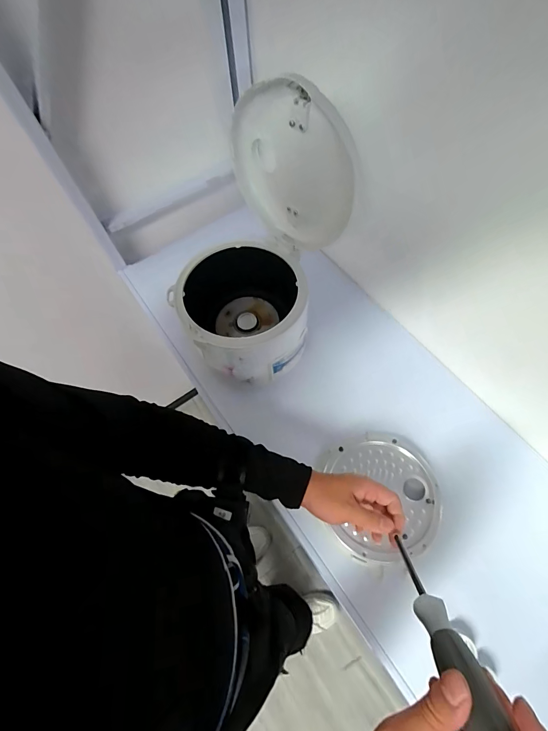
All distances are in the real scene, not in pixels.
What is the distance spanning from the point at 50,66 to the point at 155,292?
47.3 centimetres

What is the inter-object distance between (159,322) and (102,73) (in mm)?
519

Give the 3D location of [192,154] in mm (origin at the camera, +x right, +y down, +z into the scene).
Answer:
(-194, -502, 812)

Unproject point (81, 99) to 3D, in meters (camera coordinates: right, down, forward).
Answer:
(-0.403, -0.557, 0.714)

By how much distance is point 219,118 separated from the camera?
0.70 meters

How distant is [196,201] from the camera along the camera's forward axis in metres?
0.90

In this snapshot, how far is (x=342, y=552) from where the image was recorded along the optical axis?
0.54m

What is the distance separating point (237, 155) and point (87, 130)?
53.3 cm

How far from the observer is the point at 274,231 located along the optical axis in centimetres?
56.9

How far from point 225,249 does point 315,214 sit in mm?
164

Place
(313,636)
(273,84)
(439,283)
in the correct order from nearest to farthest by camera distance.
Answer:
1. (273,84)
2. (439,283)
3. (313,636)

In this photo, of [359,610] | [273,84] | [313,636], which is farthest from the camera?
[313,636]

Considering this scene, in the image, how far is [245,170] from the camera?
517 millimetres

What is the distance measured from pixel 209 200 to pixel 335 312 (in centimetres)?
49.2

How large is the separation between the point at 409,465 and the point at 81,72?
93.4 cm

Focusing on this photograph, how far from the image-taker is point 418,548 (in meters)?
0.50

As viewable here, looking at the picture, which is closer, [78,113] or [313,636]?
[78,113]

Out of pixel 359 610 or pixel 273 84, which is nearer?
pixel 273 84

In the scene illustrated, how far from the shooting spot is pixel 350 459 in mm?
574

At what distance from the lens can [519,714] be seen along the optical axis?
0.22 m

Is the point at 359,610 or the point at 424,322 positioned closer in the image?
the point at 359,610

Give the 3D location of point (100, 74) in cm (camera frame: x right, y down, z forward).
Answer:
(-32.2, -54.0, 63.2)

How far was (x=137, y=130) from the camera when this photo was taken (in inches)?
29.79
